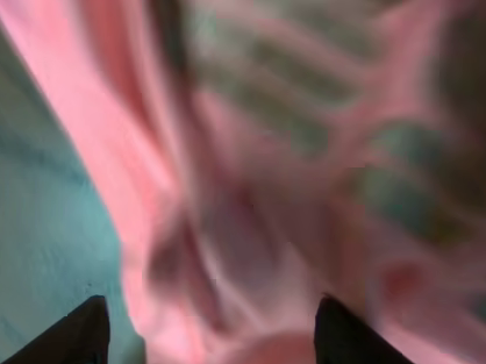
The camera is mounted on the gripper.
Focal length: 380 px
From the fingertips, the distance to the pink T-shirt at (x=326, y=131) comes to 6 cm.
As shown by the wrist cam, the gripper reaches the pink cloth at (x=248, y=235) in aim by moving up.
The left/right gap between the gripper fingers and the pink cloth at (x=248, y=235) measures 1 cm right.
